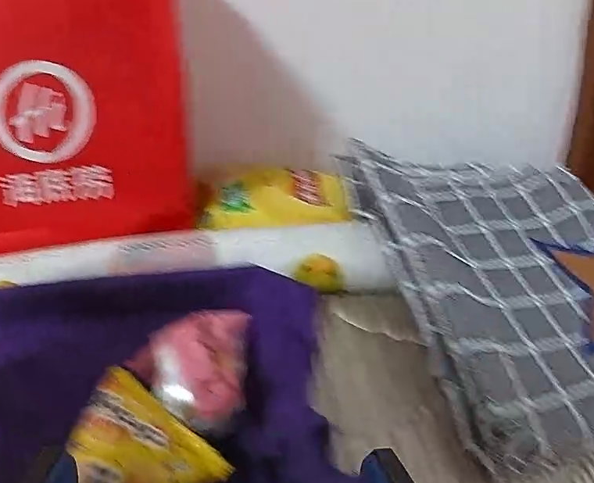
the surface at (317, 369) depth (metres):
0.317
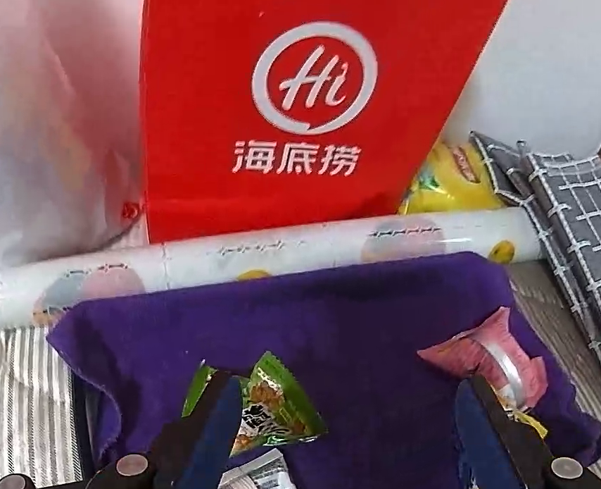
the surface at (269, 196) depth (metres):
0.340
